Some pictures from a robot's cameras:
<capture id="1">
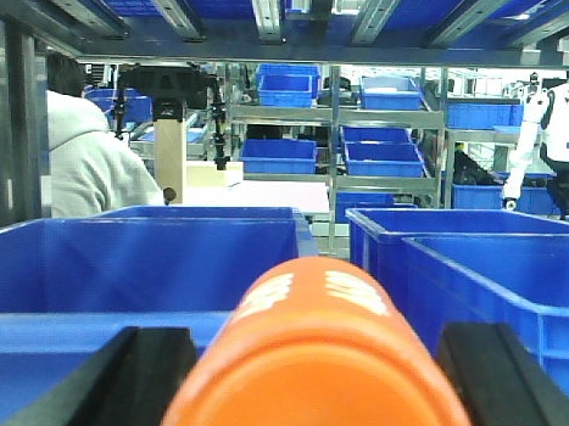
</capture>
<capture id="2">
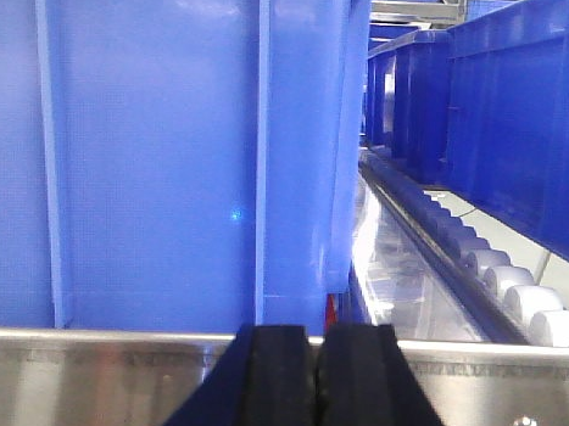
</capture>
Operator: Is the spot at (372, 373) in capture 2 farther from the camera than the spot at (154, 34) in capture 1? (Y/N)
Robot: N
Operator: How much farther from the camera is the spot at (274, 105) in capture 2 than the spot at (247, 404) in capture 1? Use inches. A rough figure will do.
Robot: 5in
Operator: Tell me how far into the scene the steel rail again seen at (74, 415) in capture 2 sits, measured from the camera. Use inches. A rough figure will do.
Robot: 8in
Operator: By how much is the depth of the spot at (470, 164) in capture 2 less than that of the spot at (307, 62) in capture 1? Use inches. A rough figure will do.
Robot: 23in
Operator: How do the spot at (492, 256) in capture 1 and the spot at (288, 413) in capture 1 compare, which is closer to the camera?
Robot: The spot at (288, 413) in capture 1
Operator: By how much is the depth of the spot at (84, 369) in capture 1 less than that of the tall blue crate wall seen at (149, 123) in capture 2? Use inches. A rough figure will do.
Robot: 4in
